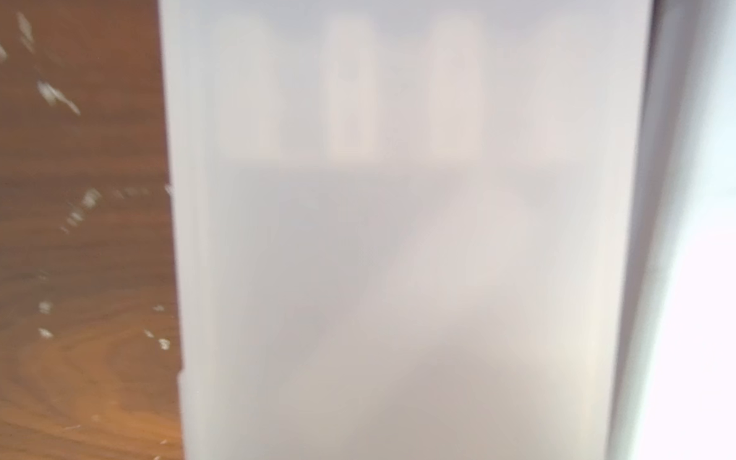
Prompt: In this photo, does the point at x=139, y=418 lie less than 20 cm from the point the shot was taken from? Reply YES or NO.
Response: YES

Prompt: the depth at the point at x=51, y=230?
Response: 14 cm

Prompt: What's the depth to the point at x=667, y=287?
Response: 10 cm

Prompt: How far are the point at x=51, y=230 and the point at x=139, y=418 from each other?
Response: 6 cm

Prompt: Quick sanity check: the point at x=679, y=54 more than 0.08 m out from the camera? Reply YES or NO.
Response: YES

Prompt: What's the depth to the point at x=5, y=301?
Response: 14 cm

